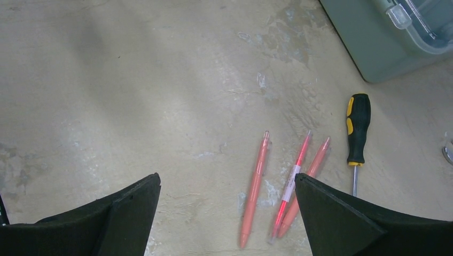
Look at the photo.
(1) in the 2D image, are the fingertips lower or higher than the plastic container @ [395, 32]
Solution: Lower
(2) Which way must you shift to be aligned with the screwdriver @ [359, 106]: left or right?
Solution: Right
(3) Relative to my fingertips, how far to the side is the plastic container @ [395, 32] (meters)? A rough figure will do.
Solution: 0.19m to the right
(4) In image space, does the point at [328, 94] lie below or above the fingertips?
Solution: Above
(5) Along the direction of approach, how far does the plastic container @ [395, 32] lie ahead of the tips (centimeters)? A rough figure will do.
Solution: 18cm
